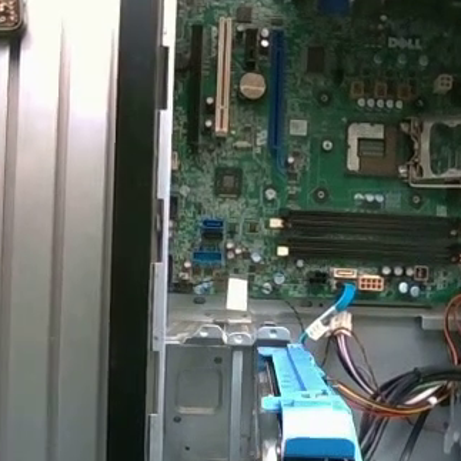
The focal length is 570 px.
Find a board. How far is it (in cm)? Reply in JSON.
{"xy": [360, 72], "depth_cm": 43.8}
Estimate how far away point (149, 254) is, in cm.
27.7
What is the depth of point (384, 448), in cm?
45.3
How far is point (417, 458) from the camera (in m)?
0.456
